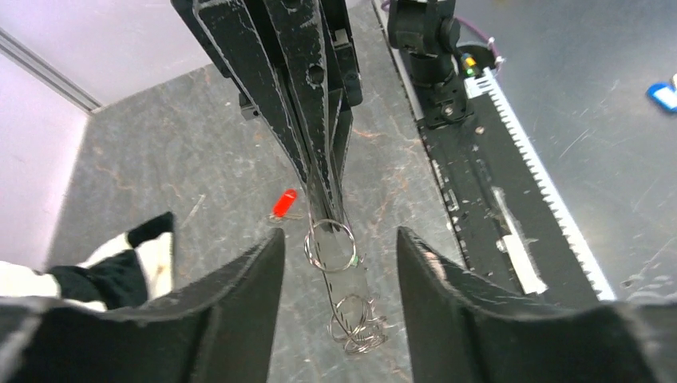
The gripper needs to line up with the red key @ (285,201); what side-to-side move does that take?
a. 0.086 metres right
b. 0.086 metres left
b.
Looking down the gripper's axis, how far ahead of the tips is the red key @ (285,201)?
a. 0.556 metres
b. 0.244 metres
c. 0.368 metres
b.
